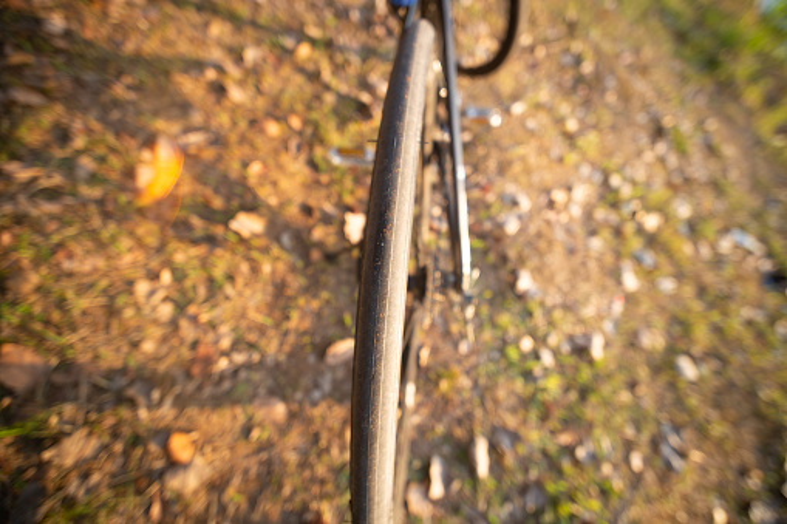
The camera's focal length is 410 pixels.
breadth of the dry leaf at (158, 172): 4.7 cm
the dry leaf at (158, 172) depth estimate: 46.5 cm
